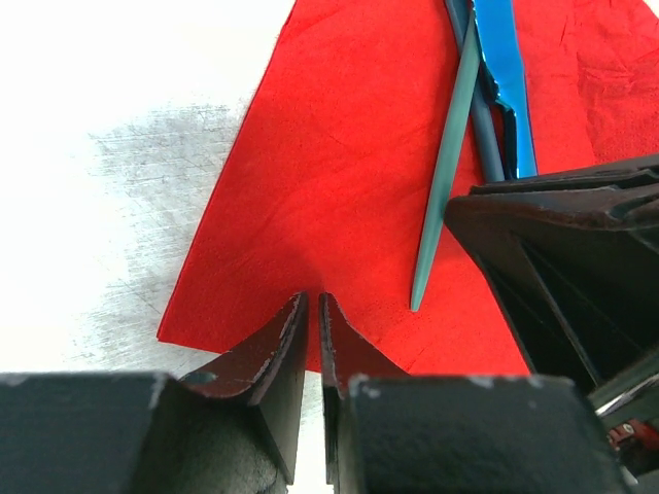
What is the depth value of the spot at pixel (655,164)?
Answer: 10.1 cm.
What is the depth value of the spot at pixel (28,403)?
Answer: 3.2 cm.
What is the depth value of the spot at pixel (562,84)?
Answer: 17.6 cm.
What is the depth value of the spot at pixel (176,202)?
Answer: 12.2 cm.
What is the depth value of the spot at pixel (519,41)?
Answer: 16.0 cm.
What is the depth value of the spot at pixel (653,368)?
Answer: 8.7 cm.
